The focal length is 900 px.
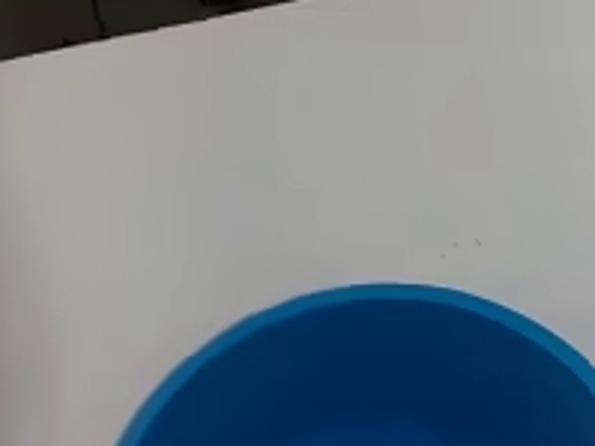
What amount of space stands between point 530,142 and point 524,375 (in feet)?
0.655

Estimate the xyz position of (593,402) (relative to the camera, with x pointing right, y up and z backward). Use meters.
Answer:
(0.097, -0.059, -0.294)

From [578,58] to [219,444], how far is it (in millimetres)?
325

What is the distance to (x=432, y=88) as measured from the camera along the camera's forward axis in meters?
0.531

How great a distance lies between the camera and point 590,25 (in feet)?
1.787

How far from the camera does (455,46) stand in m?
0.552

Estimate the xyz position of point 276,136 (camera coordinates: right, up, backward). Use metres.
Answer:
(-0.012, 0.050, -0.525)

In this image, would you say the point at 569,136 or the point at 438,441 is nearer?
the point at 438,441

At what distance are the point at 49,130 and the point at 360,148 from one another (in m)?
0.192

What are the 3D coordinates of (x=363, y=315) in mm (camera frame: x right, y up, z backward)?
(24, -34, -329)

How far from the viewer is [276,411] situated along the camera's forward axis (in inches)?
13.79

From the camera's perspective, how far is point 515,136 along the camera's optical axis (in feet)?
1.619

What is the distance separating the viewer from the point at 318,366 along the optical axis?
34.4 centimetres

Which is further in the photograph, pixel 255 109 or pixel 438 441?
pixel 255 109

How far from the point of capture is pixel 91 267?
481 mm

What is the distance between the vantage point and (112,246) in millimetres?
488

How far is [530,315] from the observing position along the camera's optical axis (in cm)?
41.5

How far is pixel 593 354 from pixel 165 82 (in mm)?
314

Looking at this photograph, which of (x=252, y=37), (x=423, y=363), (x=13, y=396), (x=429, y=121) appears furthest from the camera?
(x=252, y=37)

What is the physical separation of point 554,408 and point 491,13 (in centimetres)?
32.0

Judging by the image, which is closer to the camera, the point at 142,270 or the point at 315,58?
the point at 142,270

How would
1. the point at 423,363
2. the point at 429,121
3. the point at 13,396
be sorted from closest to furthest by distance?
the point at 423,363
the point at 13,396
the point at 429,121

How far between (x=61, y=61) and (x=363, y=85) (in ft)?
0.666
